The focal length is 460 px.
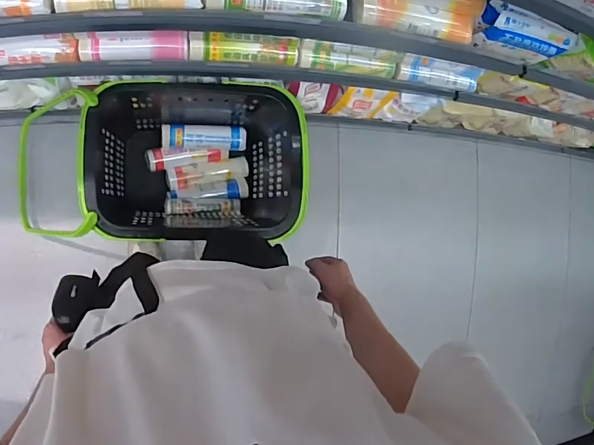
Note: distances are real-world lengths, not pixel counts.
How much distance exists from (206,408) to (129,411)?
0.062 m

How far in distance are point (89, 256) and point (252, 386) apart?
1376 mm

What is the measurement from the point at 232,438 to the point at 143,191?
3.938 ft

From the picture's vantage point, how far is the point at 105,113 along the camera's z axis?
988mm

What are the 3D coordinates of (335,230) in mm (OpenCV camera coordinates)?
(134, 28, 1589)

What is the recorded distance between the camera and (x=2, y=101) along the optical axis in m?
1.110

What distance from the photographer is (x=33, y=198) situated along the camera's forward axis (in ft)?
4.363

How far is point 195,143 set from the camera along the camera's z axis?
4.379 ft

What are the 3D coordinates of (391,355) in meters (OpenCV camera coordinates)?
(0.120, 0.154, 0.532)

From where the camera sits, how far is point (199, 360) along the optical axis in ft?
1.147

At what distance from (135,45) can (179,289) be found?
655 mm

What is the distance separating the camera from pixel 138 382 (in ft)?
1.104

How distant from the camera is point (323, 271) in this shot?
71.4cm

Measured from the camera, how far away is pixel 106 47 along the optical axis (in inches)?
36.24

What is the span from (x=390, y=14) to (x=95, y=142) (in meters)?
0.717

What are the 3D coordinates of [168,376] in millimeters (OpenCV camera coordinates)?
(-97, 122, 338)

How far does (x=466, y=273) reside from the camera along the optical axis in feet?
5.731
